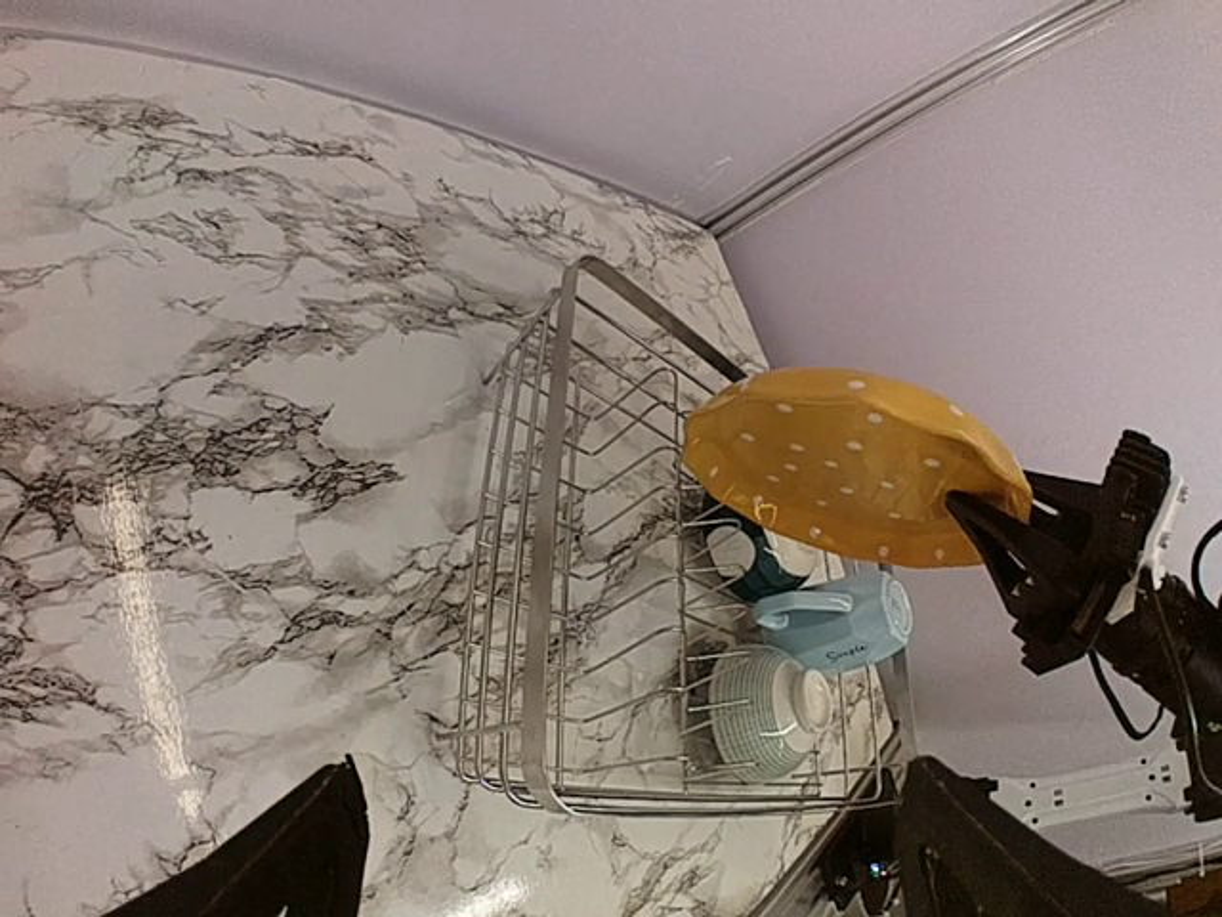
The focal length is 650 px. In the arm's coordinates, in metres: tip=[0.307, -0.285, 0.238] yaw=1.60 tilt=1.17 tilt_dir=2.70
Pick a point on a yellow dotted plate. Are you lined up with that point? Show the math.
Yellow dotted plate: at (846, 459)
Spot straight below the gripper: (254, 782)
Error right in the picture ~ 0.192 m
Error up in the picture ~ 0.161 m
Picture right, in the arm's axes = (cos(yaw), sin(yaw)) = (cos(1.60), sin(1.60)) = (-0.029, 1.000)
Picture up, in the arm's axes = (-sin(yaw), cos(yaw)) = (-1.000, -0.029)
Move = error right * picture right + error up * picture up = 0.192 * (-0.029, 1.000) + 0.161 * (-1.000, -0.029) = (-0.167, 0.187) m
New position = tip + move = (0.307, -0.285) + (-0.167, 0.187) = (0.140, -0.098) m
Length of the move = sqrt((-0.167)**2 + 0.187**2) = 0.251 m
Lined up (within 0.02 m)? 0.251 >= 0.02, so no
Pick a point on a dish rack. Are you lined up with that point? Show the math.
Dish rack: at (600, 625)
Spot straight below the gripper: (254, 782)
Error right in the picture ~ 0.212 m
Error up in the picture ~ 0.127 m
Picture right, in the arm's axes = (cos(yaw), sin(yaw)) = (cos(1.60), sin(1.60)) = (-0.029, 1.000)
Picture up, in the arm's axes = (-sin(yaw), cos(yaw)) = (-1.000, -0.029)
Move = error right * picture right + error up * picture up = 0.212 * (-0.029, 1.000) + 0.127 * (-1.000, -0.029) = (-0.133, 0.208) m
New position = tip + move = (0.307, -0.285) + (-0.133, 0.208) = (0.174, -0.077) m
Length of the move = sqrt((-0.133)**2 + 0.208**2) = 0.247 m
Lined up (within 0.02 m)? 0.247 >= 0.02, so no
